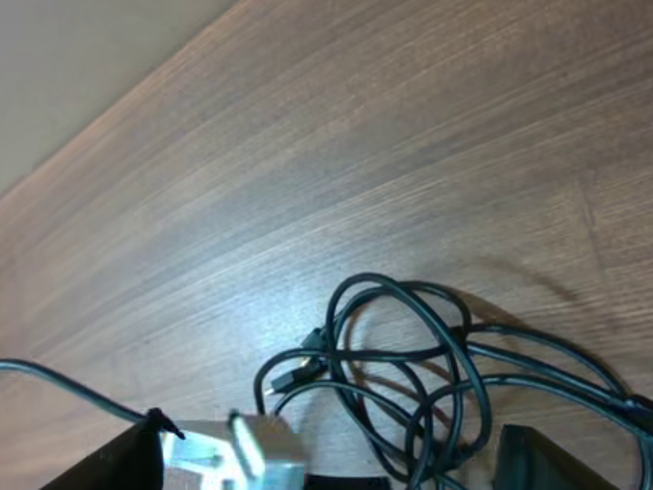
**How far does the camera sit from pixel (235, 248), in cm? Tell me briefly.**
The distance between the lens and pixel (235, 248) is 46.9 cm.

**I need to know which of pixel (492, 385) and pixel (252, 358) is farther from the camera. Tell me briefly.**
Checking pixel (492, 385) against pixel (252, 358), the farther from the camera turns out to be pixel (252, 358).

**Given 58 cm, is pixel (488, 29) nearer the camera than that?**
yes

